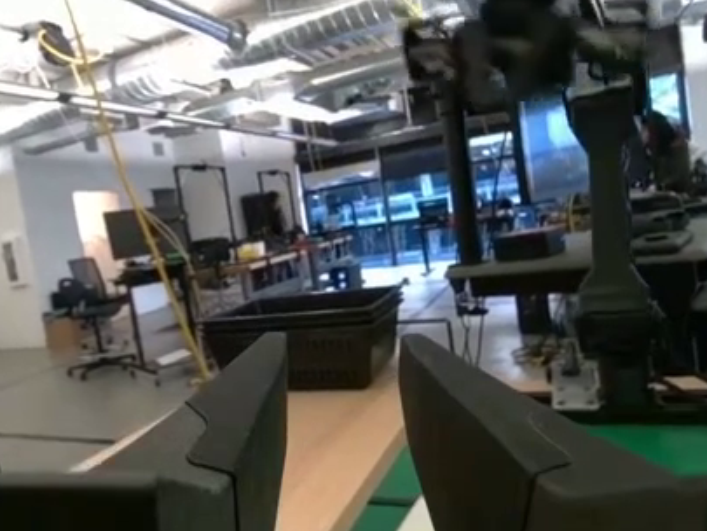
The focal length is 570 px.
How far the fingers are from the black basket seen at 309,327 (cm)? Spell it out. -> thirty-four centimetres
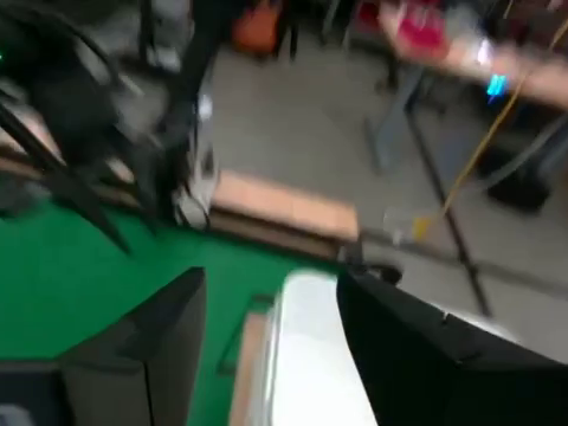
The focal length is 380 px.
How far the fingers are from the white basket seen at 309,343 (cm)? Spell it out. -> twenty-eight centimetres
